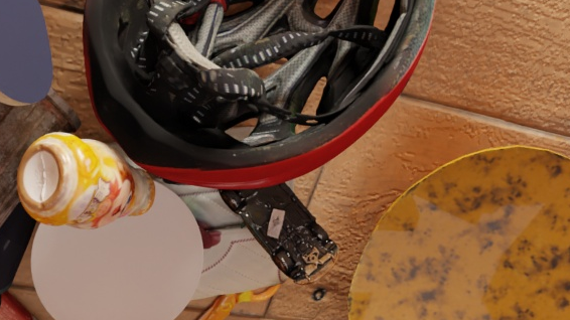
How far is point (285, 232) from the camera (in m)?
0.708
